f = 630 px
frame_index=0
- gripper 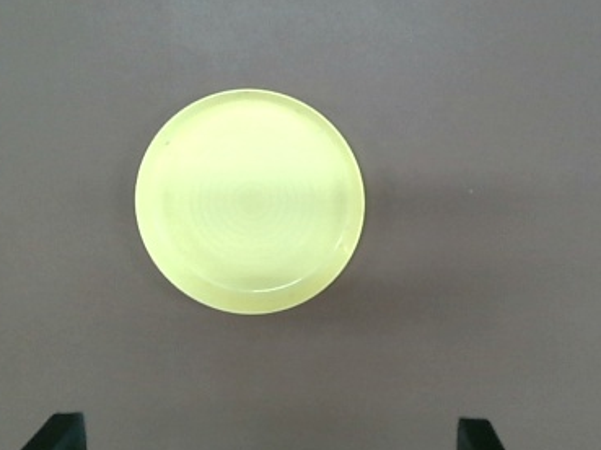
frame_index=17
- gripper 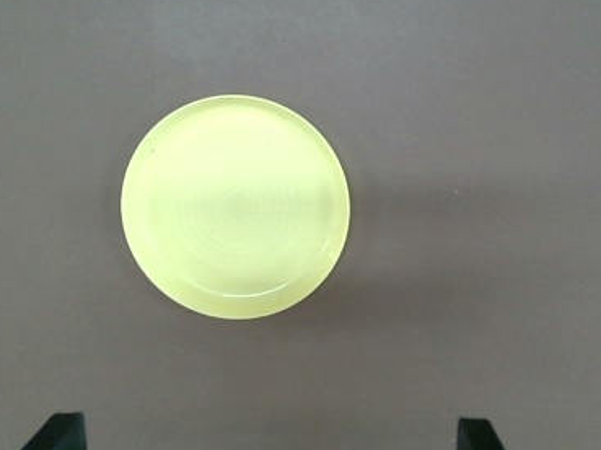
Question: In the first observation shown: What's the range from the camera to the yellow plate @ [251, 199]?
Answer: ~0.523 metres

